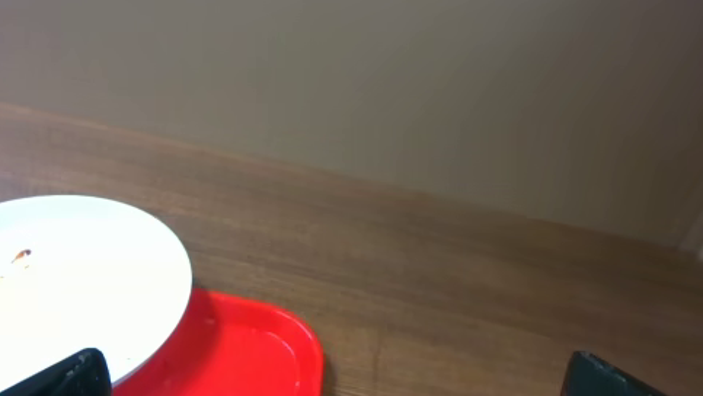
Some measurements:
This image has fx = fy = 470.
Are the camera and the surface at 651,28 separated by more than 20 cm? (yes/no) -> yes
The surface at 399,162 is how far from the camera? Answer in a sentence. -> It's 63.2 cm away.
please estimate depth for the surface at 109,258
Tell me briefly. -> Looks like 34.5 cm.
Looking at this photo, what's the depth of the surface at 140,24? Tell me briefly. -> About 55.3 cm from the camera.
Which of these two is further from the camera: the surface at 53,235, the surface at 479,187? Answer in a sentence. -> The surface at 479,187, it's more distant.
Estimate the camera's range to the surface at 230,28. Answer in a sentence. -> It's about 55.6 cm away.
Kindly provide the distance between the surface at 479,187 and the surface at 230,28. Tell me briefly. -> Close to 37.9 cm.
